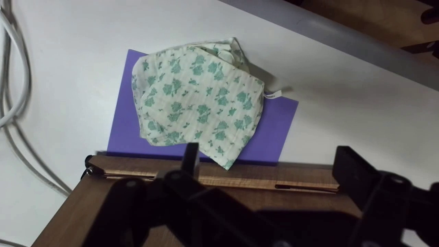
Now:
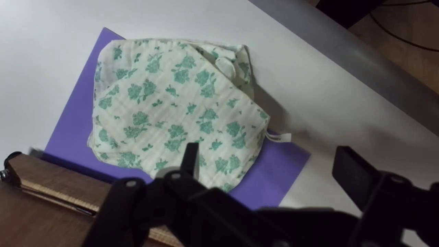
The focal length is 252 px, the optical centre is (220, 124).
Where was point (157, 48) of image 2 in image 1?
[173, 54]
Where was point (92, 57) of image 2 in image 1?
[125, 74]
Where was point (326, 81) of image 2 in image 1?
[296, 48]
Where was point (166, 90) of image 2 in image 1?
[189, 82]
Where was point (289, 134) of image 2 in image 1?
[280, 91]
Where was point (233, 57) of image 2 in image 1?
[229, 48]
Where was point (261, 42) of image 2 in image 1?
[244, 32]
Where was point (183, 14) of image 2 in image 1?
[184, 26]
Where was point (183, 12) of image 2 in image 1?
[184, 24]
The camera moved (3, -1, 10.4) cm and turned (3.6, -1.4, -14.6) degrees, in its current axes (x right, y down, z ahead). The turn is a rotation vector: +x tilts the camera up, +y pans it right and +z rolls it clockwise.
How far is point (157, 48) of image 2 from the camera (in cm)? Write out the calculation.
Match in image 1: (173, 54)
Lens distortion: small
Corrected for the turn = (173, 54) rotated by (-3.6, 1.4, 14.6) degrees = (197, 62)
Shift in x = 197 - 157 = 40 px
Pixels from centre = 197 - 220 = -23 px
Depth = (focal length · move right - pixels from centre · move ahead) / shift = (252 · 3 - (-23) · 10.4) / 40 = (756 - (-239.2)) / 40 = 995.2 / 40 = 24.9 cm
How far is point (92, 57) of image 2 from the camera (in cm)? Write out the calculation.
Match in image 1: (125, 74)
Lens distortion: small
Corrected for the turn = (125, 74) rotated by (-3.6, 1.4, 14.6) degrees = (146, 69)
Shift in x = 146 - 92 = 54 px
Pixels from centre = 146 - 220 = -74 px
Depth = (focal length · move right - pixels from centre · move ahead) / shift = (252 · 3 - (-74) · 10.4) / 54 = (756 - (-769.6)) / 54 = 1525.6 / 54 = 28.3 cm
